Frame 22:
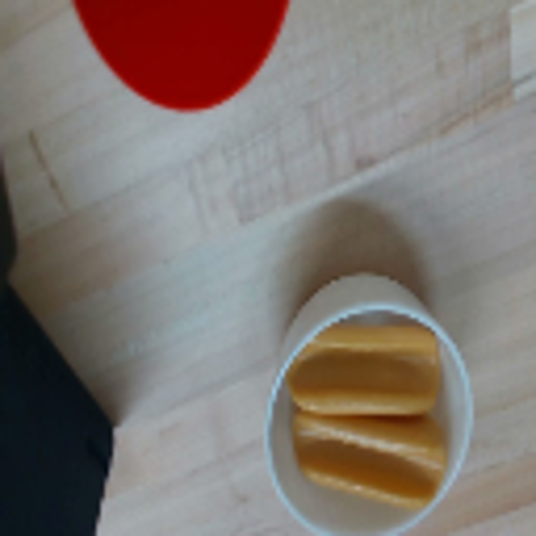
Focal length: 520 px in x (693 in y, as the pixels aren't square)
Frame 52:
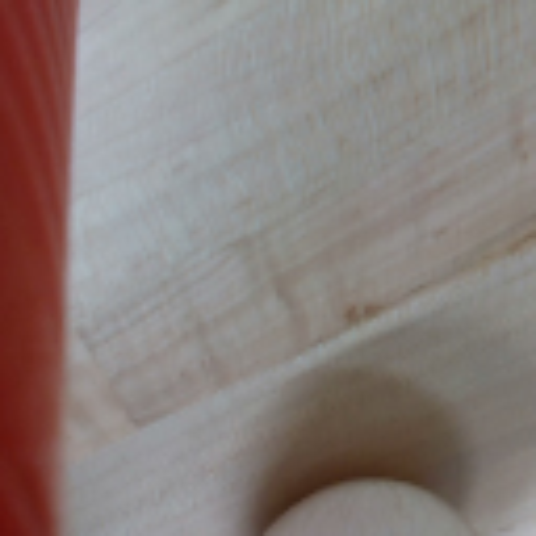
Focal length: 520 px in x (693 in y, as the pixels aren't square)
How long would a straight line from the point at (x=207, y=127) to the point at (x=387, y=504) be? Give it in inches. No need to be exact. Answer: 4
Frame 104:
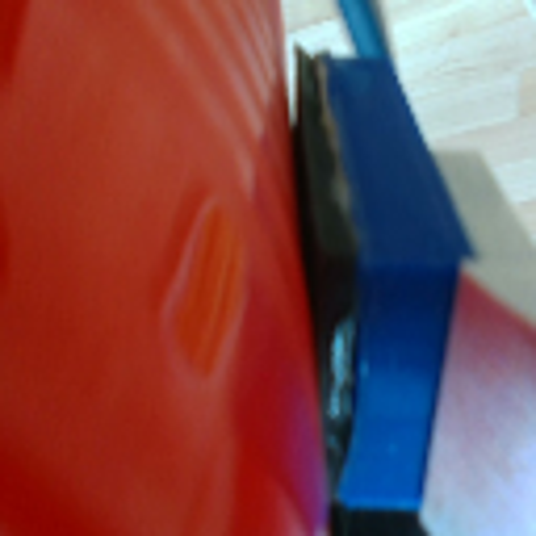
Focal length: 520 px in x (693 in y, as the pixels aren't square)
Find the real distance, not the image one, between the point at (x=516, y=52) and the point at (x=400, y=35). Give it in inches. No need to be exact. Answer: 4
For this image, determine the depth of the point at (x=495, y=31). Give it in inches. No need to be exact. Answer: 16
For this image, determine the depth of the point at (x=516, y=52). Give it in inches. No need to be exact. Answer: 16
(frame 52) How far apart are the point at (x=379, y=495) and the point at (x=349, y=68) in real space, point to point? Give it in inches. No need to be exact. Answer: 4
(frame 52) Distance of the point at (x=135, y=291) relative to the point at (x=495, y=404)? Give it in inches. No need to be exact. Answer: 4
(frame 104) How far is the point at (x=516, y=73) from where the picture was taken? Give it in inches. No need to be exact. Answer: 17
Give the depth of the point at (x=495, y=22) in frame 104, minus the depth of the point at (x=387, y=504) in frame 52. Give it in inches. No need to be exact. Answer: 10
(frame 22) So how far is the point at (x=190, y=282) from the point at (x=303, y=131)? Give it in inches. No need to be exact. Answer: 3
